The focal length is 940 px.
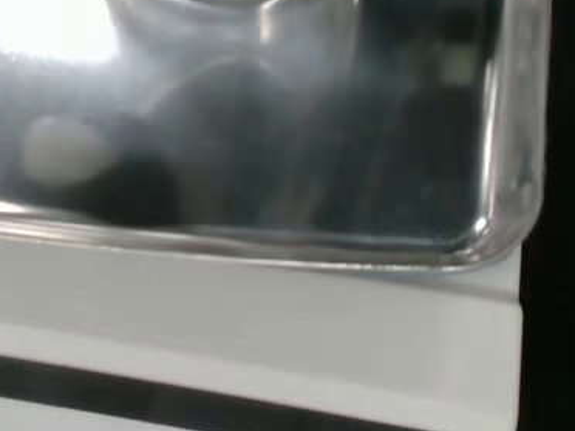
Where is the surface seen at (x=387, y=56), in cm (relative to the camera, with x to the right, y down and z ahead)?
(1.6, -2.6, 15.6)

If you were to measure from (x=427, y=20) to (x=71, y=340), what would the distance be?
0.257 ft

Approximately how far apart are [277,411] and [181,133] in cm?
4.5

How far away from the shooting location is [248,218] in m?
0.141

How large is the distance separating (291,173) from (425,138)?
22 millimetres

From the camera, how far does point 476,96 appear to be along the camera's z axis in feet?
0.503

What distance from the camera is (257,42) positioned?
155 mm

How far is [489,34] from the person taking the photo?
0.159 m

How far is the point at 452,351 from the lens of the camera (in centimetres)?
14.8

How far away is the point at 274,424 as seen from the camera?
0.474ft

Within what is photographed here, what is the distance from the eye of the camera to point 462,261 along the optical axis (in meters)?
0.141

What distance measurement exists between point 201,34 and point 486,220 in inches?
2.16

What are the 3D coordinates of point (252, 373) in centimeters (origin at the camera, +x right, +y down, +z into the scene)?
(-0.5, 2.4, 14.5)

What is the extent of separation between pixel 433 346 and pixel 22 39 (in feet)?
0.269

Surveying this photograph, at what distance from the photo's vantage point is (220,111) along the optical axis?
5.87 inches

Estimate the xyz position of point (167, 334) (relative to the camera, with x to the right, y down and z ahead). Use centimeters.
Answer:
(-1.9, 1.9, 14.6)

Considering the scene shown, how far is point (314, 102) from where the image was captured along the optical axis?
0.151 m
